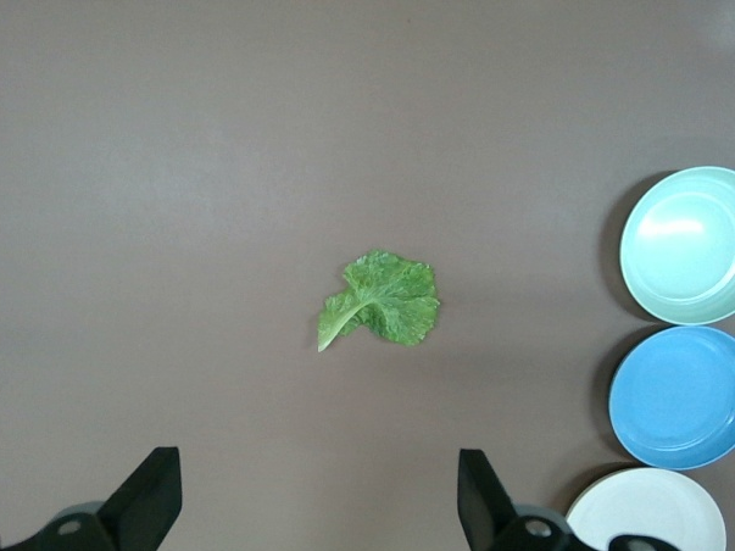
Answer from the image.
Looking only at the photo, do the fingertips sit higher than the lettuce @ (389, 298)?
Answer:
No.
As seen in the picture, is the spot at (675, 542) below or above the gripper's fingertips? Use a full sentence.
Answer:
In the picture, the spot at (675, 542) is below the gripper's fingertips.
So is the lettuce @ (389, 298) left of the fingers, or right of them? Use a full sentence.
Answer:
In this image, the lettuce @ (389, 298) sits on the gripper's right.
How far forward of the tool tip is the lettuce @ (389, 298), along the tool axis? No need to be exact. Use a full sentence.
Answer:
The forward offset of the lettuce @ (389, 298) from the gripper's fingertips along the approach axis is 44 centimetres.
